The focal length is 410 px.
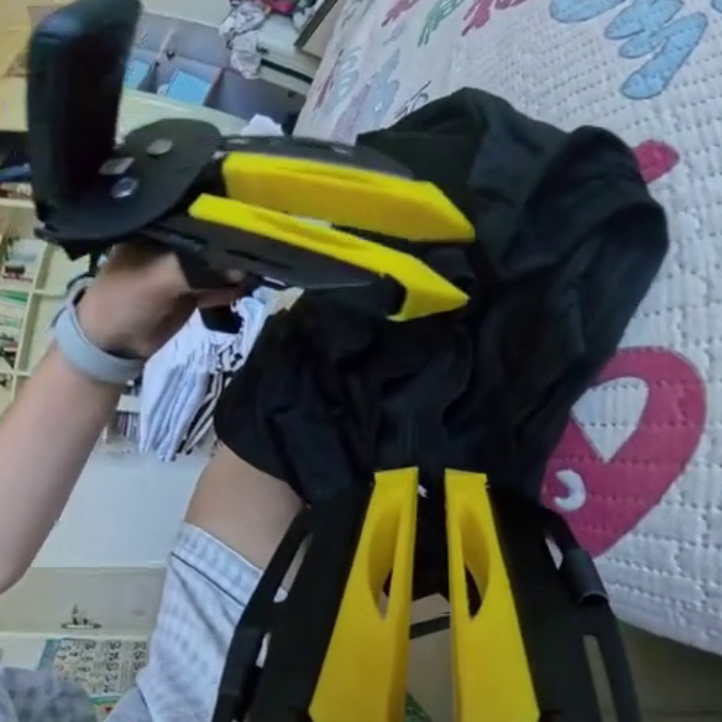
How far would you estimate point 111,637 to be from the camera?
1507mm

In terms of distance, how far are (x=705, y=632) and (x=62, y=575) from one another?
3.104m

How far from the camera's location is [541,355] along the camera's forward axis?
0.140m

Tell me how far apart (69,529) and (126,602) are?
2.473 feet

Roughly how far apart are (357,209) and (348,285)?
0.119 ft

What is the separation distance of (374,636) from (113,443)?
2.671 meters

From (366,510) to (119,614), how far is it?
8.082 feet

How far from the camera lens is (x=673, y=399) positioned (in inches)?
4.51

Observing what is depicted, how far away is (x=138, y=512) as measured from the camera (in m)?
2.427

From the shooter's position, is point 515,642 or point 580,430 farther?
point 580,430

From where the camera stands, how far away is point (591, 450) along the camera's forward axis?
0.463 ft

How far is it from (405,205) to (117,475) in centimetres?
286.7

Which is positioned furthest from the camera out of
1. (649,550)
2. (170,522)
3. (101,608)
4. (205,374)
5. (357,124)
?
(170,522)

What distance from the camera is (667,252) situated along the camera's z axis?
0.408 feet

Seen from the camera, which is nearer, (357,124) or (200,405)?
(357,124)

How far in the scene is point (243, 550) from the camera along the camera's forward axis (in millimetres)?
386

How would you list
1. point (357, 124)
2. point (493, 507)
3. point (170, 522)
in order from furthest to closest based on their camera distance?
point (170, 522) > point (357, 124) > point (493, 507)

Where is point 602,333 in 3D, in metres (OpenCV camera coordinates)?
(0.086, -0.014, 0.135)

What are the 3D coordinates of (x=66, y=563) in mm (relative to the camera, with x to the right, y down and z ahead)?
(-2093, 1187, 2218)

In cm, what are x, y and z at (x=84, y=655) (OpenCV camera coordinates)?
(-132.2, 116.6, 129.8)

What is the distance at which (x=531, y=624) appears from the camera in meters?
0.059

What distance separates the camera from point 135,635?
1.586 m

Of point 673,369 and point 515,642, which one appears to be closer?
point 515,642
